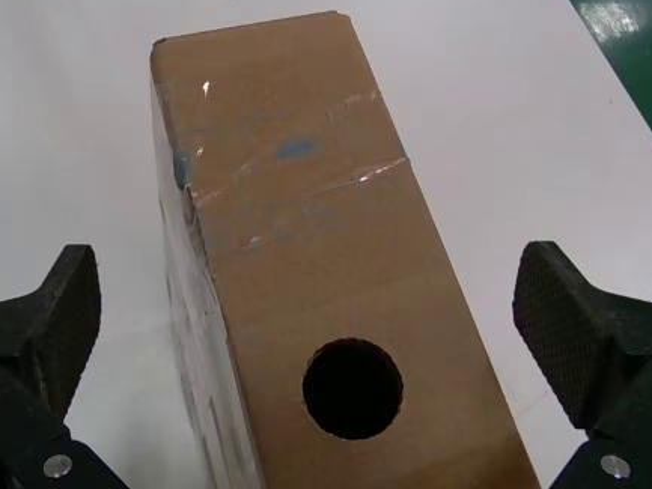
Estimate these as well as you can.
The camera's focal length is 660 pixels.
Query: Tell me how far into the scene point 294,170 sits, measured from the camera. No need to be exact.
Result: 14 cm
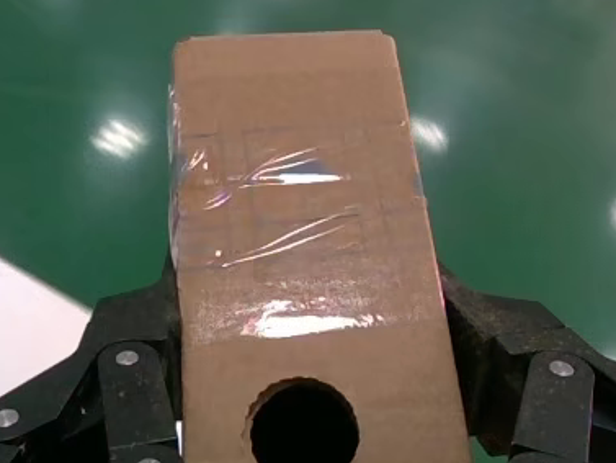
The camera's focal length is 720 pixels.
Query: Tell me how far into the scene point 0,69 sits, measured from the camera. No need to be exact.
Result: 87 cm
